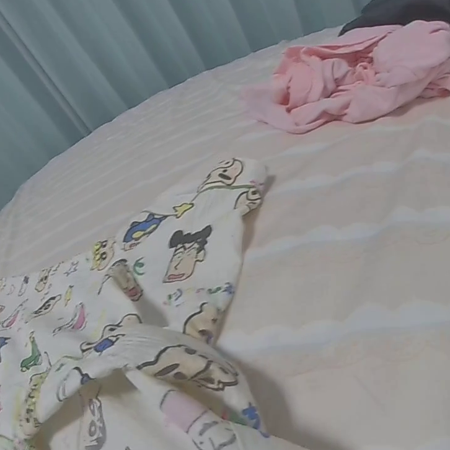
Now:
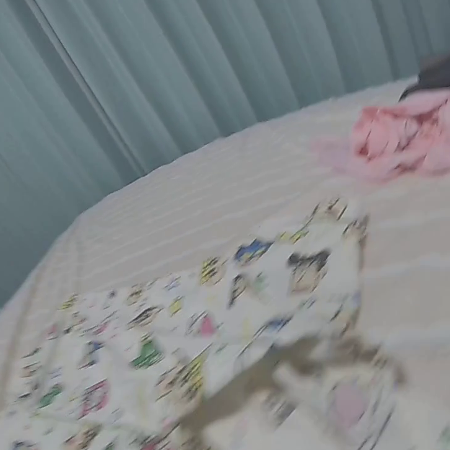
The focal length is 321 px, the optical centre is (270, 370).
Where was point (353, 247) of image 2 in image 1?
[238, 221]
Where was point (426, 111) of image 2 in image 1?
[360, 48]
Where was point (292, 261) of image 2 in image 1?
[174, 240]
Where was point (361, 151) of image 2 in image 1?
[282, 99]
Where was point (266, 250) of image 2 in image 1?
[157, 226]
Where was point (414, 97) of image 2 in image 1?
[352, 34]
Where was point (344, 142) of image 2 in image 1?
[275, 91]
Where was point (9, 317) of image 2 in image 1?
out of view
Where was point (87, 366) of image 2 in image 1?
out of view
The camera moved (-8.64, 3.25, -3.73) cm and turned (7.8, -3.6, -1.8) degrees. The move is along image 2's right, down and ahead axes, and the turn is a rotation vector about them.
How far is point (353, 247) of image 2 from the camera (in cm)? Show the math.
Same point in image 1: (238, 221)
Lens distortion: too large to triangulate
Depth by eye ~ 29.9 cm
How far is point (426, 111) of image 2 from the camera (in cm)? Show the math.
Same point in image 1: (360, 48)
Lens distortion: too large to triangulate
Depth by eye ~ 35.0 cm
